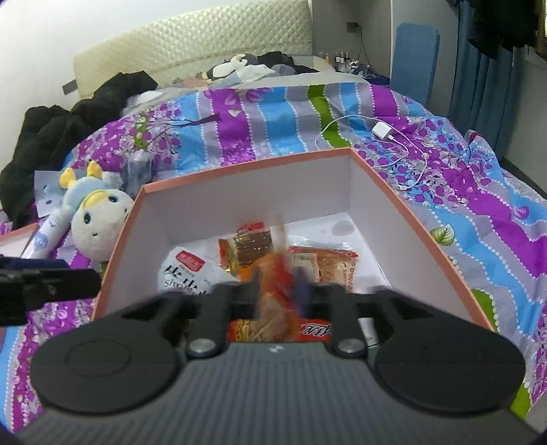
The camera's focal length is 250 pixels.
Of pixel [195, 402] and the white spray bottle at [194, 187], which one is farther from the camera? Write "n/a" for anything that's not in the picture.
n/a
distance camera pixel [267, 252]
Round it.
35 cm
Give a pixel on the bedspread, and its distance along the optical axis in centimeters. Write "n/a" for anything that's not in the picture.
[479, 192], 40 cm
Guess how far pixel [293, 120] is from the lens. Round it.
60 cm
